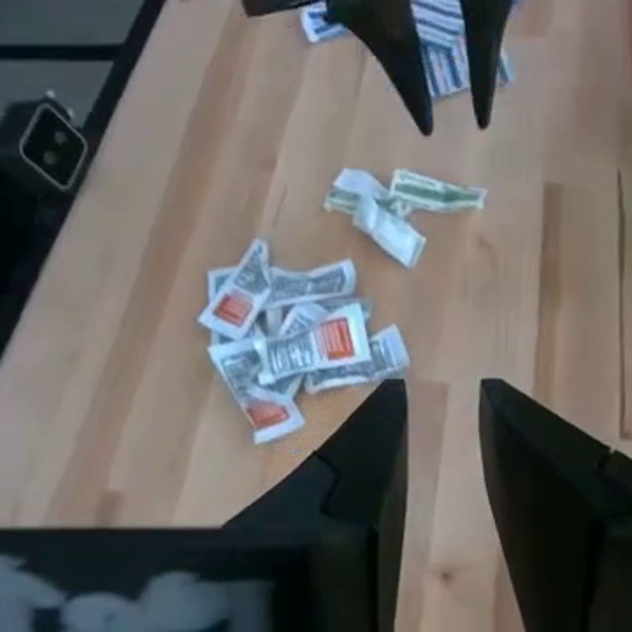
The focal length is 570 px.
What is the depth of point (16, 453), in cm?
32.0
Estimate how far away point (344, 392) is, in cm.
31.0
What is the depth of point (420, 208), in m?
0.354
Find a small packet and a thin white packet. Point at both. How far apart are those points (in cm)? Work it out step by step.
Small packet: pixel (237, 301), depth ~ 33.6 cm
Thin white packet: pixel (390, 360), depth ~ 31.0 cm
Difference across the image ~ 9.6 cm
Depth difference = 33.6 - 31.0 = 2.6 cm
Straight-line distance = sqrt(difference across the image**2 + depth difference**2) = sqrt(9.6**2 + 2.6**2) = 9.9 cm
